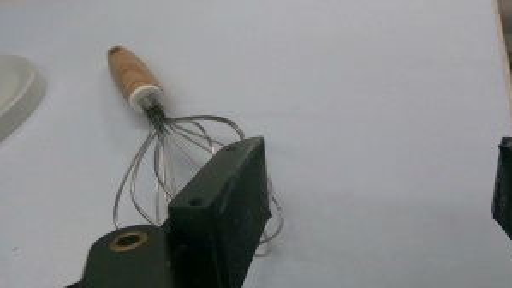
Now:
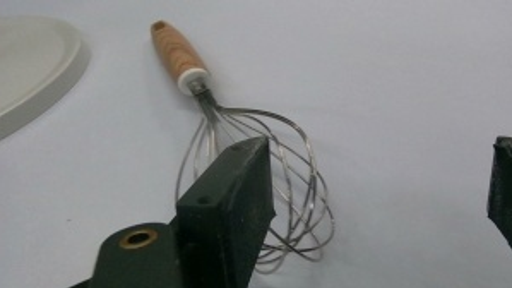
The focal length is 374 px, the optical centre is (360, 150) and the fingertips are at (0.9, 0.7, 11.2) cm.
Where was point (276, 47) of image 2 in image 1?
[233, 59]
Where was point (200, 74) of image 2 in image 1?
[151, 91]
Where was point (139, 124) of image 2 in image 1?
[92, 146]
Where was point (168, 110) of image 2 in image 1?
[122, 130]
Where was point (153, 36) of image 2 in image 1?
[109, 62]
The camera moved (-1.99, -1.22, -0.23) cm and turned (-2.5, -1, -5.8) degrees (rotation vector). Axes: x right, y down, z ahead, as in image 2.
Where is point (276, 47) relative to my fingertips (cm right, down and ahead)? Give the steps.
Same point in image 1: (233, 59)
Lens distortion: small
Corrected for the turn = (233, 59) rotated by (2.5, 1, 5.8) degrees = (249, 30)
Parallax in x = 249 − 276 = -27 px
Pixels from centre = 249 − 360 = -111 px
Depth = (focal length × move right − pixels from centre × move ahead) / parallax = (374 × (-1.99) − (-111) × (-0.23)) / (-27) = (-744.26 − 25.53) / (-27) = -769.79 / (-27) = 28.5 cm
Right of the camera = (x − centre x) × depth / focal length = (276 − 360) × 28.5 / 374 = -6.4 cm
Down from the camera = (y − centre y) × depth / focal length = (47 − 150) × 28.5 / 374 = -7.8 cm
From the fingertips = (right, down, depth) − fingertips = (-6.4, -7.8, 28.5) − (0.9, 0.7, 11.2) = (-7.3, -8.5, 17.3) cm
Between the fingers? no
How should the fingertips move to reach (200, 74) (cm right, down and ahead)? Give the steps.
Same point in image 1: (151, 91)
Lens distortion: small
Corrected for the turn = (151, 91) rotated by (2.5, 1, 5.8) degrees = (165, 54)
Parallax in x = 165 − 200 = -35 px
Pixels from centre = 165 − 360 = -195 px
Depth = (focal length × move right − pixels from centre × move ahead) / parallax = (374 × (-1.99) − (-195) × (-0.23)) / (-35) = (-744.26 − 44.85) / (-35) = -789.11 / (-35) = 22.5 cm
Right of the camera = (x − centre x) × depth / focal length = (200 − 360) × 22.5 / 374 = -9.6 cm
Down from the camera = (y − centre y) × depth / focal length = (74 − 150) × 22.5 / 374 = -4.6 cm
From the fingertips = (right, down, depth) − fingertips = (-9.6, -4.6, 22.5) − (0.9, 0.7, 11.2) = (-10.5, -5.3, 11.3) cm
Between the fingers? no
